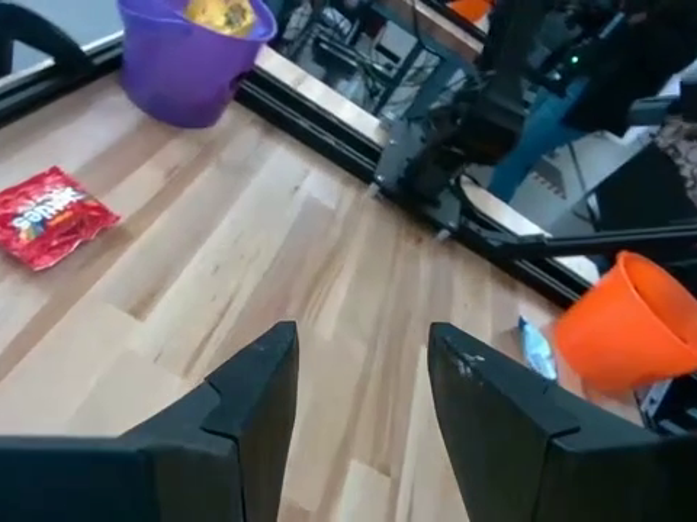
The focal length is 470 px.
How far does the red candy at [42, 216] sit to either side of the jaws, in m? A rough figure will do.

left: 0.21 m

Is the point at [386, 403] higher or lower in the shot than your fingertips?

lower

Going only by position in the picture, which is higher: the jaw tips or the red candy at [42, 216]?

the red candy at [42, 216]

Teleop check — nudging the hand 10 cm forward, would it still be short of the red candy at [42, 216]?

yes

